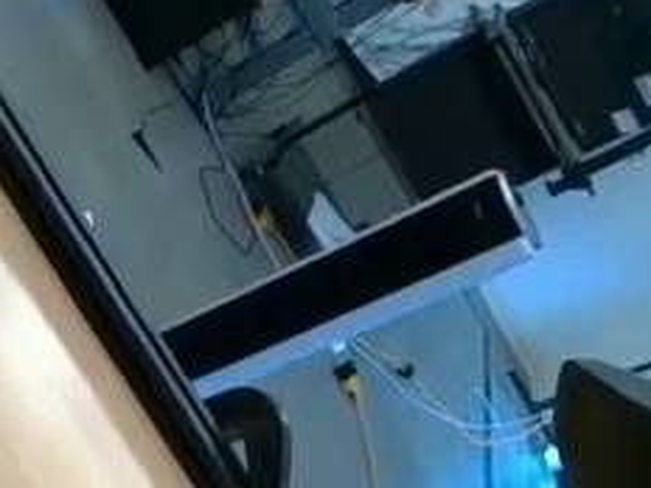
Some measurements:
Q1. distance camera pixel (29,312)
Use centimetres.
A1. Approximately 39.8 centimetres.

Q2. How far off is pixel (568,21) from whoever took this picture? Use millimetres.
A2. I'd estimate 2982 millimetres.

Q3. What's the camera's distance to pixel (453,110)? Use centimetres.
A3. That's 325.7 centimetres.

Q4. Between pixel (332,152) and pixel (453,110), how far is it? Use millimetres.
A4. Straight line: 519 millimetres.

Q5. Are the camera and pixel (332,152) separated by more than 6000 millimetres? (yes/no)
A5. No.

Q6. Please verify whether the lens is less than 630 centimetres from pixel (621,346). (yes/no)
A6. Yes.

